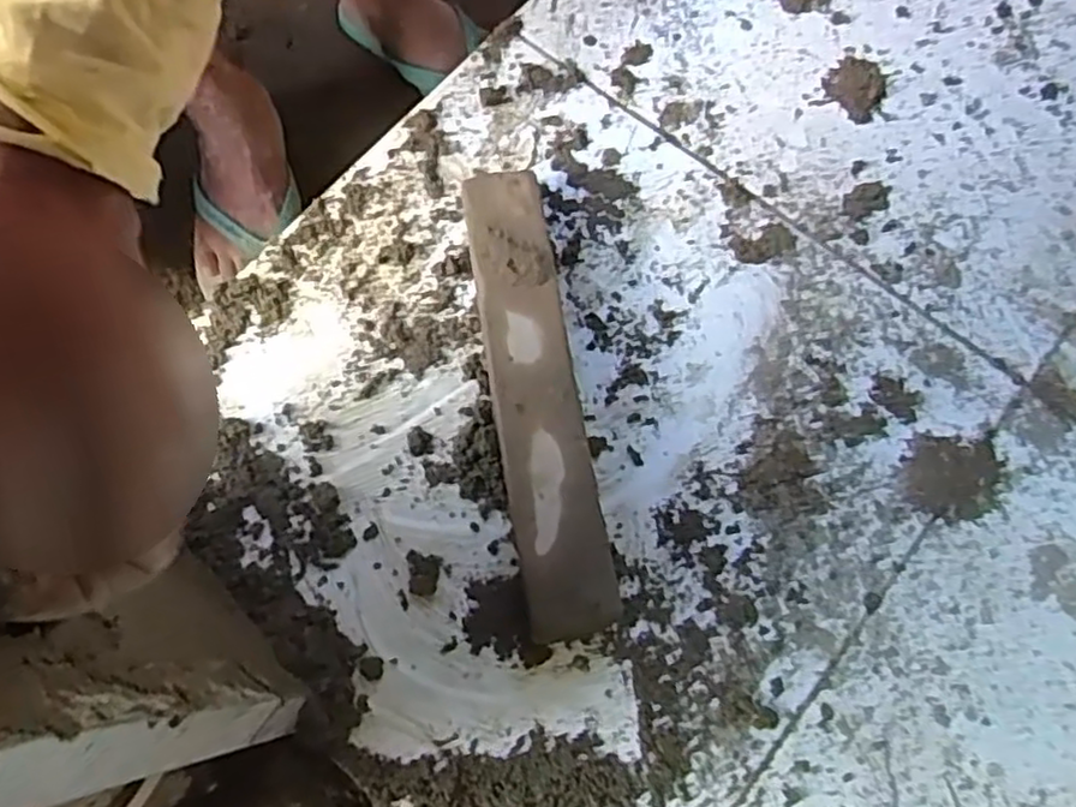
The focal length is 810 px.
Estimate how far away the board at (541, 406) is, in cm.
56.0
